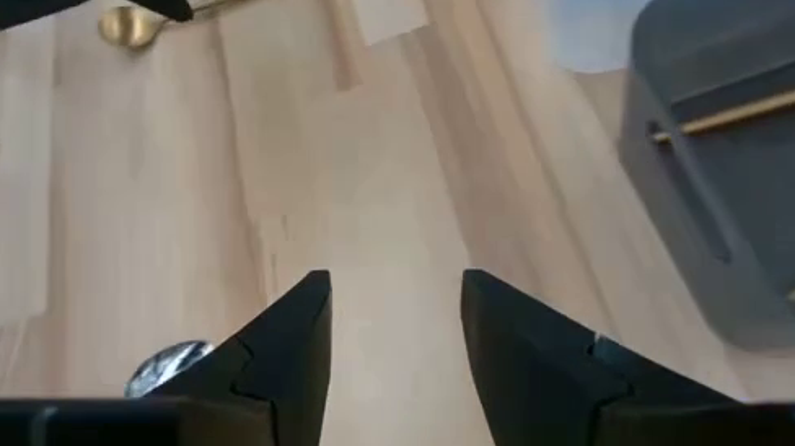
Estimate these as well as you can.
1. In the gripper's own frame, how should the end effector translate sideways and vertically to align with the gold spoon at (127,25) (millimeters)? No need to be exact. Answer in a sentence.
Move 178 mm left and 39 mm up.
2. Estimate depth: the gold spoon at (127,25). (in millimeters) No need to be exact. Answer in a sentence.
I'd say 389 mm.
